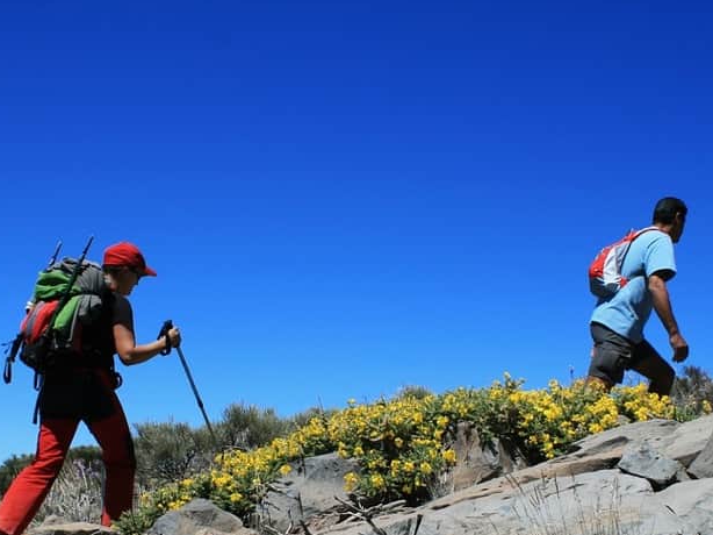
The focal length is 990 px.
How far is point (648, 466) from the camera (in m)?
5.40
